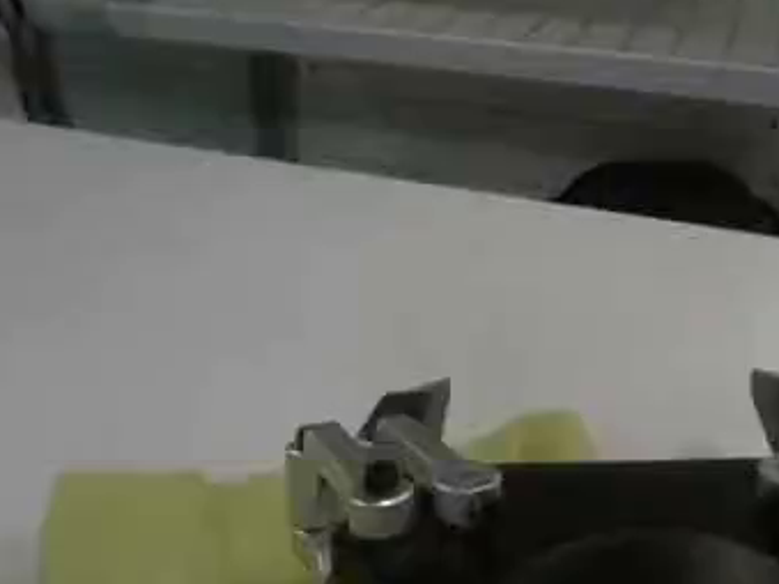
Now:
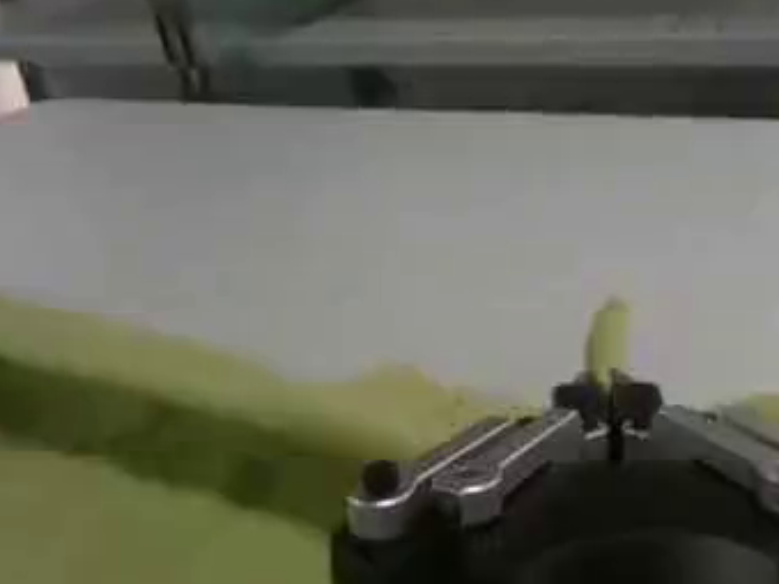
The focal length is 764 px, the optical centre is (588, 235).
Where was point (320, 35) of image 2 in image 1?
[199, 4]
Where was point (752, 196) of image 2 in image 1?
[729, 397]
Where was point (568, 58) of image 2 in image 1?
[495, 65]
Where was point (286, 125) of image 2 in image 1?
[57, 162]
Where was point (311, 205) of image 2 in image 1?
[16, 341]
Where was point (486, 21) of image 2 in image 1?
[402, 8]
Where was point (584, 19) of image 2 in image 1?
[519, 18]
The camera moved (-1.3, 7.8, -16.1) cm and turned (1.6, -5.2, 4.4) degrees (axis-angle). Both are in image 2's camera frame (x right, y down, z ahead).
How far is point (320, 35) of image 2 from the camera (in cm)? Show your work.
Same point in image 1: (199, 4)
Lens distortion: small
Without the rotation = (199, 4) rotated by (-1.6, 5.2, -4.4) degrees = (270, 62)
Disparity in x = 270 - 320 = -50 px
Pixels from centre = 270 - 588 = -318 px
Depth = (focal length · move right - pixels from centre · move ahead) / disparity = (764 · (-1.3) - (-318) · (-16.1)) / (-50) = (-993.2 - 5119.8) / (-50) = -6113 / (-50) = 122.3 cm
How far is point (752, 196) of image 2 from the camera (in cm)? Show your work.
Same point in image 1: (729, 397)
Lens distortion: small
Without the rotation = (729, 397) rotated by (-1.6, 5.2, -4.4) degrees = (817, 409)
Disparity in y = 409 - 196 = 213 px
Pixels from centre = 409 - 235 = 174 px
Depth = (focal length · move down - pixels from centre · move ahead) / disparity = (764 · 7.8 - 174 · (-16.1)) / 213 = (5959.2 - (-2801.4)) / 213 = 8760.6 / 213 = 41.1 cm
